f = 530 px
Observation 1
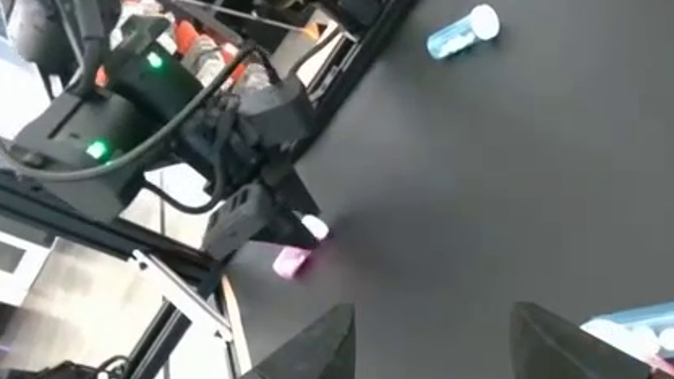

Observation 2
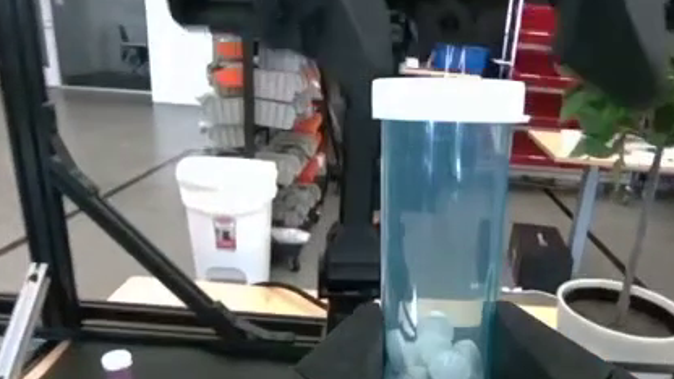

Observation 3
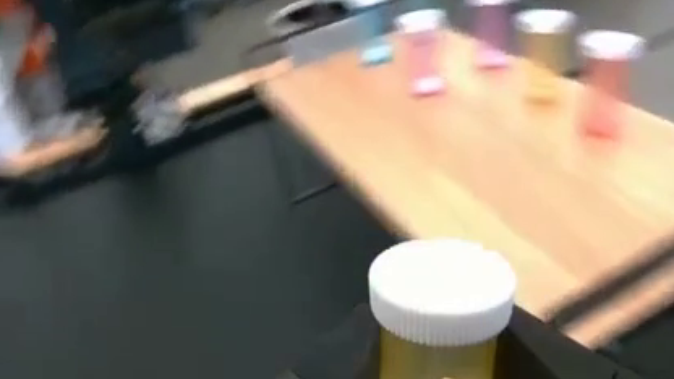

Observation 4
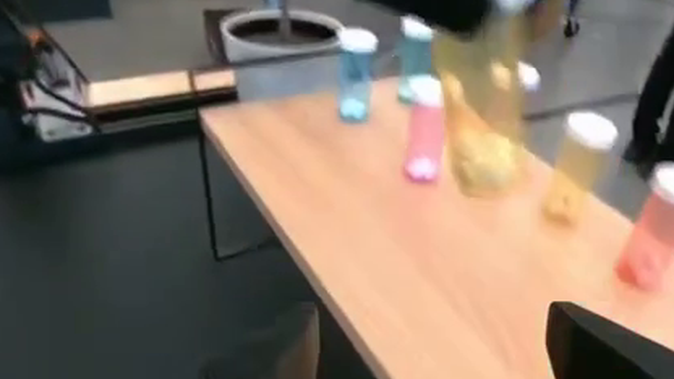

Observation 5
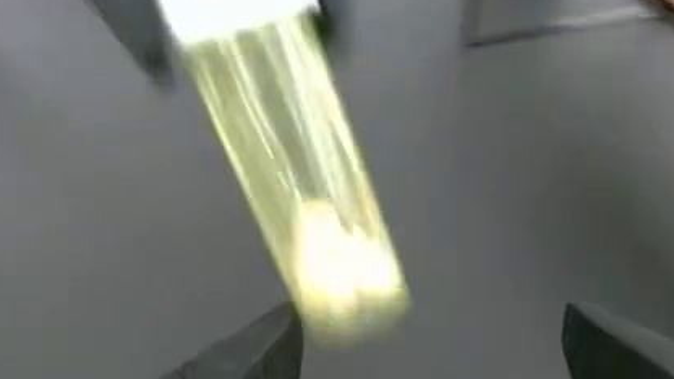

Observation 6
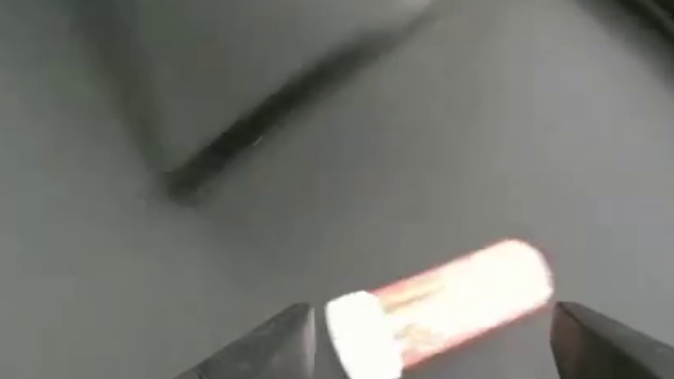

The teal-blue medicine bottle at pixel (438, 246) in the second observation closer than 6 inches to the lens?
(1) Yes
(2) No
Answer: 1
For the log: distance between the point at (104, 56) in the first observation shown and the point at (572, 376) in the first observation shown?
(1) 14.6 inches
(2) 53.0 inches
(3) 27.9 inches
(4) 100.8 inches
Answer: 1
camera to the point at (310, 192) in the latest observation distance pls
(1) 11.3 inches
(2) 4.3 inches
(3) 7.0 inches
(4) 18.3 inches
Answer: 3
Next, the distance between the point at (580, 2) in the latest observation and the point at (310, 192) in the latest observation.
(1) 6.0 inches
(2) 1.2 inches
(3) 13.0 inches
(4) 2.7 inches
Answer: 1
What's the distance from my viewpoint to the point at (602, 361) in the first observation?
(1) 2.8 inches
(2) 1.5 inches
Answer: 1
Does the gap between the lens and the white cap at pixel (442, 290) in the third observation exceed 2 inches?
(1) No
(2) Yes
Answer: 2
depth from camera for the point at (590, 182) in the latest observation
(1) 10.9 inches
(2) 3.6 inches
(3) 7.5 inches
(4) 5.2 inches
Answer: 3
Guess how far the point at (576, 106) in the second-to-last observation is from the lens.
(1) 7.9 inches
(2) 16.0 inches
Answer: 2
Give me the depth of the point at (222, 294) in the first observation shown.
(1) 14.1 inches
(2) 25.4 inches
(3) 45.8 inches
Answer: 2
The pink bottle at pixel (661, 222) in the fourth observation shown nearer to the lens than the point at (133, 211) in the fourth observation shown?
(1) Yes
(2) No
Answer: 1
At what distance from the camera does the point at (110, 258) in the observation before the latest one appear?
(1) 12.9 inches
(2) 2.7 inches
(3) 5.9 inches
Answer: 1
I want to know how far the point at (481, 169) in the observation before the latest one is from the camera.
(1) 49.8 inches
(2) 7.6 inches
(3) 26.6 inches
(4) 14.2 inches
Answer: 4
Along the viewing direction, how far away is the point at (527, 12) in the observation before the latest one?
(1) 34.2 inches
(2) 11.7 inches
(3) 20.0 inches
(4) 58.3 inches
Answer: 3
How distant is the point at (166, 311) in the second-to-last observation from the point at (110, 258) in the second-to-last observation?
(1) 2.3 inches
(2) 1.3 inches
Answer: 1
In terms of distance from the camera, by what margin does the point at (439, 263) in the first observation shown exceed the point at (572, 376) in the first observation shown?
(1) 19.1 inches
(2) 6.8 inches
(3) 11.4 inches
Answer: 3
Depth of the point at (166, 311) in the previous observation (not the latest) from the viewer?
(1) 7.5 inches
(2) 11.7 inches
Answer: 2
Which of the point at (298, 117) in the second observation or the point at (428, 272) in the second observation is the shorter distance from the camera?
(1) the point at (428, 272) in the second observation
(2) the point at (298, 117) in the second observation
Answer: 1
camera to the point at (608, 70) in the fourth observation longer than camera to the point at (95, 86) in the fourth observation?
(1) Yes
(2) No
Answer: 1
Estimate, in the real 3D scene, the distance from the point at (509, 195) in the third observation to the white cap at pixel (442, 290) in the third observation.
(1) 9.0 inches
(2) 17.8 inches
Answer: 1
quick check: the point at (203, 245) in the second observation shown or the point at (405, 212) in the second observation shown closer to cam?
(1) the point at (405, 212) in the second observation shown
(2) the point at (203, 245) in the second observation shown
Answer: 1
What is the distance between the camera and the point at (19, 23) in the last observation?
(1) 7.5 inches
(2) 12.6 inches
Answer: 1
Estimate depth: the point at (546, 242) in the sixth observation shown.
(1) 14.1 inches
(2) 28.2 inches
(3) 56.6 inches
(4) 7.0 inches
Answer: 4
